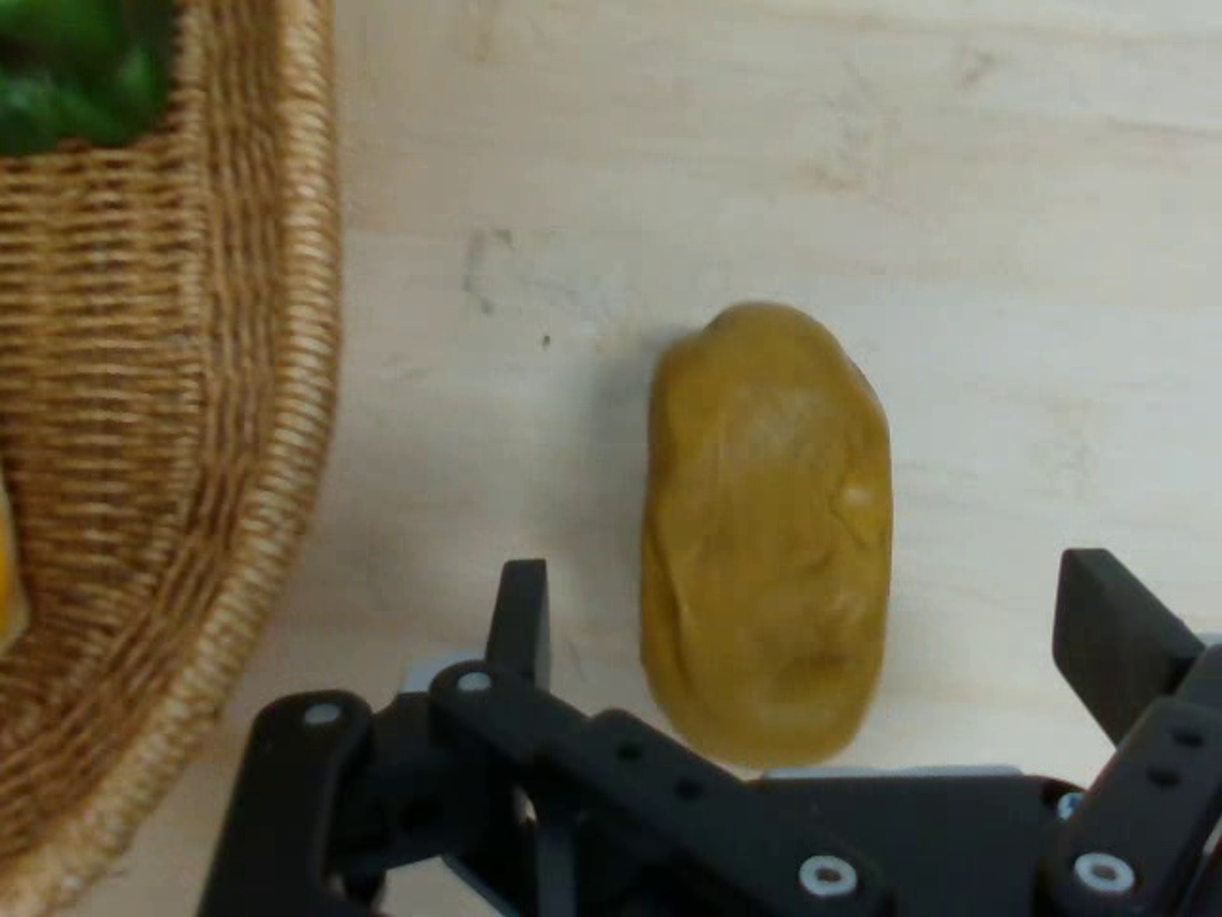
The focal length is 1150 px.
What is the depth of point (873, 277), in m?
0.281
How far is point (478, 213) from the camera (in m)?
0.287
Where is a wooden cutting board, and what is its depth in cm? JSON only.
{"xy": [1032, 211], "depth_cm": 28.3}
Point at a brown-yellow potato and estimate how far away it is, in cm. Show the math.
Location: (768, 530)
Edge pixels: (756, 766), (777, 304)
Size in the image = √((777 - 756)² + (766 - 304)²) = 462 px
Physical size ≈ 9.2 cm
Distance = focal length · physical size / size in the image = 1150 · 9.2 / 462 = 22.9 cm
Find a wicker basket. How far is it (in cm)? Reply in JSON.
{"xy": [191, 440], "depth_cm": 26.4}
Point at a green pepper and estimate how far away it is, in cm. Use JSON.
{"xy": [77, 67], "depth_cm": 24.4}
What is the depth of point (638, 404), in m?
0.276
